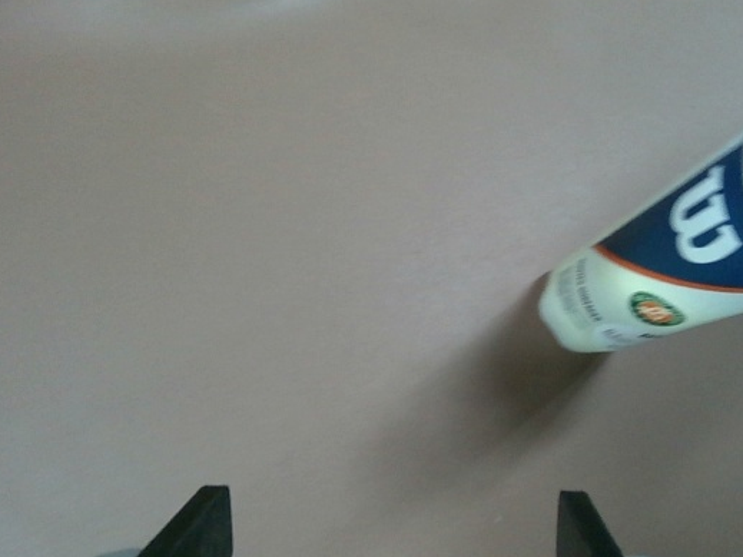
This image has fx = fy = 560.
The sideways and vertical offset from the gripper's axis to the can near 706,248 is 0.126 m right and 0.082 m up.
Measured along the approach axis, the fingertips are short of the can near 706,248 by 0.075 m.
